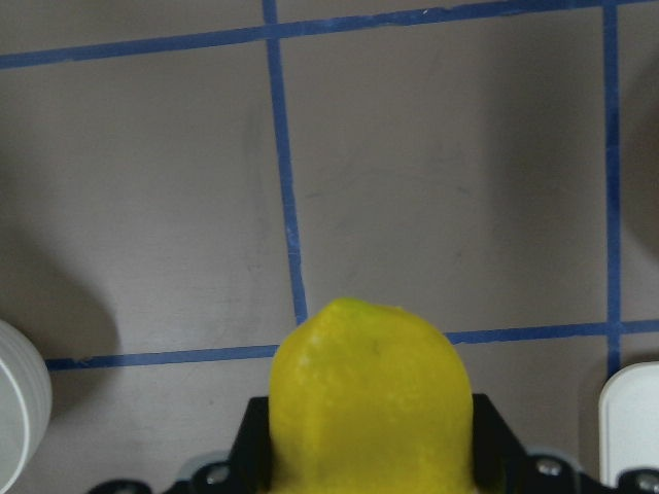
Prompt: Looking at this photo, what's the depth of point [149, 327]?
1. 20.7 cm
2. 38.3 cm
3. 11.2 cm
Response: 2. 38.3 cm

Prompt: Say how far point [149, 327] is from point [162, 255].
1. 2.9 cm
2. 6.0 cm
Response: 2. 6.0 cm

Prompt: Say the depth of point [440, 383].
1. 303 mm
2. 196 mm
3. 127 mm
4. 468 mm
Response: 3. 127 mm

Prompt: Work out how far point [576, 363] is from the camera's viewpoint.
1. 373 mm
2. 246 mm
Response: 1. 373 mm

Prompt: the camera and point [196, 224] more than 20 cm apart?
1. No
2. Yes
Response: 2. Yes

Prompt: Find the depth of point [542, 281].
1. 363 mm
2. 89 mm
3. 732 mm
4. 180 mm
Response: 1. 363 mm

